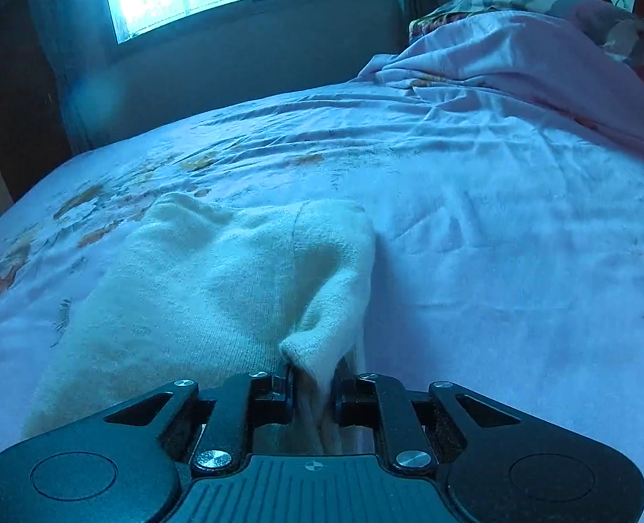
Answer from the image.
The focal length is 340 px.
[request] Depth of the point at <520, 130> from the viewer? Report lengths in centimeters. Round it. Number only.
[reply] 40
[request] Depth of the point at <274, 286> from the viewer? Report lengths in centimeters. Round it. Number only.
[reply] 17
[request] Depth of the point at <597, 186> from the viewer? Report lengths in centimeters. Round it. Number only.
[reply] 27
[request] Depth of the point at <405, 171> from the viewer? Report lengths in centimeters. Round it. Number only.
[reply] 32
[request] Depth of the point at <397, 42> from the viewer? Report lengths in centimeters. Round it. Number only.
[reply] 147
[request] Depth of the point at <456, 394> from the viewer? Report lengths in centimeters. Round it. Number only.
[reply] 8
